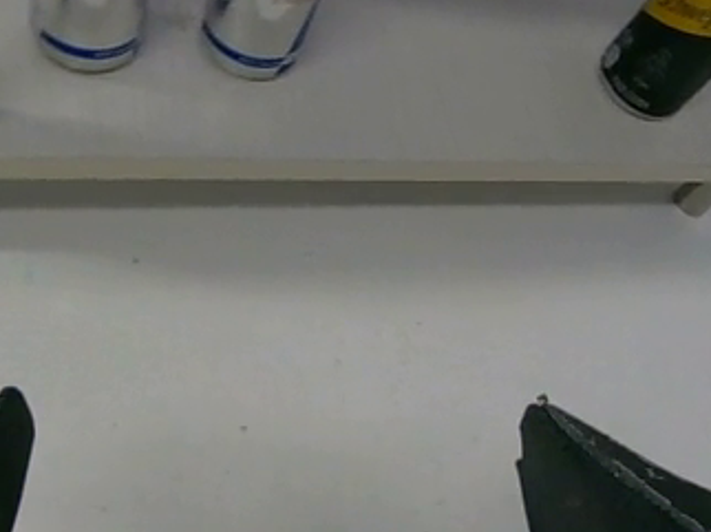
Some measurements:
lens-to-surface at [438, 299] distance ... 48.9 centimetres
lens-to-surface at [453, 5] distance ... 52.3 centimetres
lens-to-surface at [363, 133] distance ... 44.6 centimetres
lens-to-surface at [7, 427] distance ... 13.6 centimetres
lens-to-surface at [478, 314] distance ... 49.2 centimetres
